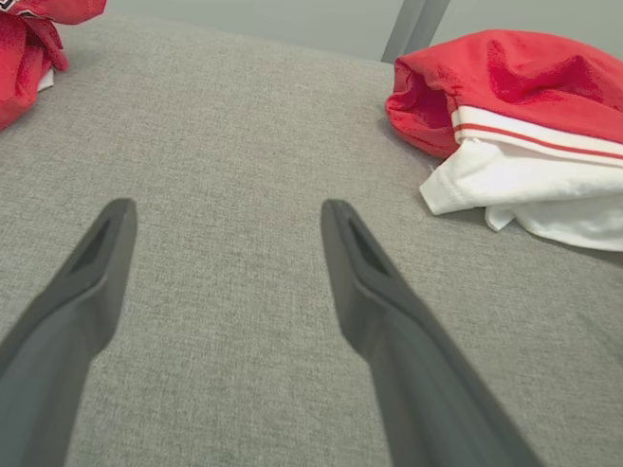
I'd like the distance from the camera to the spot at (30, 237). Roughly is fine. Answer: 19 centimeters.
How much farther than the spot at (411, 371) is the spot at (228, 375) from the camera? Roughly is fine. Answer: 10 centimeters.
Depth to the garment at (545, 109), please. Roughly is fine. Answer: 29 centimeters.
Of the two, the spot at (447, 88) and the spot at (298, 350), which is closest to the camera? Answer: The spot at (298, 350).
Find the depth of the spot at (163, 377). Roughly is fine. Answer: 17 centimeters.
is the camera less than 20 centimeters away from the spot at (187, 111)
Write 1 for yes and 0 for no. Answer: 0
